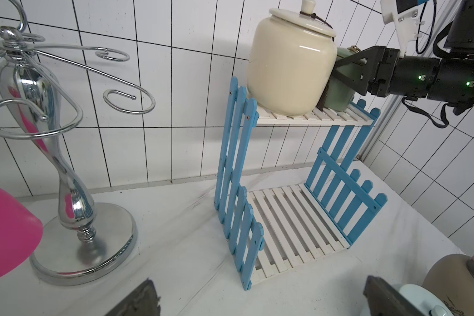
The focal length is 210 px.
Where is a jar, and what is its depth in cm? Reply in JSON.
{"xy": [294, 49], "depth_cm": 26.4}
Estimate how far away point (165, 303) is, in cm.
33.9
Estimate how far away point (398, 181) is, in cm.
82.2
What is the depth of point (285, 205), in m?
0.554
